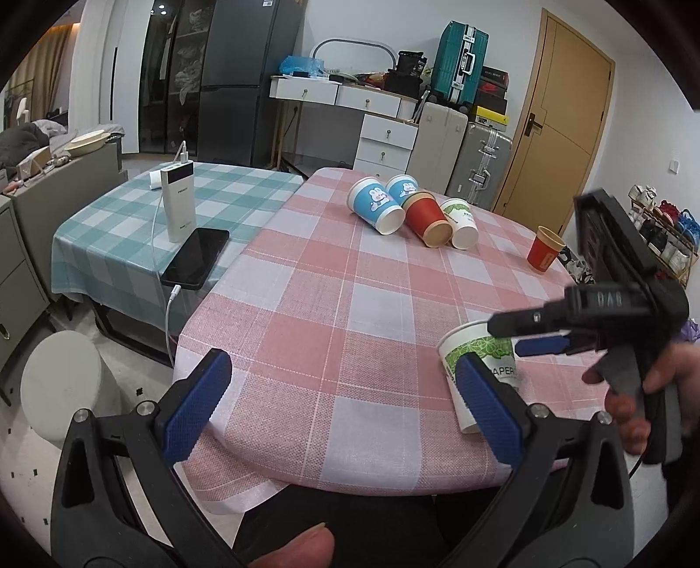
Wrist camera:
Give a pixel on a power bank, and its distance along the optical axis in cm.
(x=177, y=203), 45.5 cm

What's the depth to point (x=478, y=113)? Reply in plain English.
Depth: 144.2 cm.

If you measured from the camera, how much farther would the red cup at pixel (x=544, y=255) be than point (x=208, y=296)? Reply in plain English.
The red cup at pixel (x=544, y=255) is 17.5 cm farther back.

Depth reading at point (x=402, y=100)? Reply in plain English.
I'd estimate 146.2 cm.

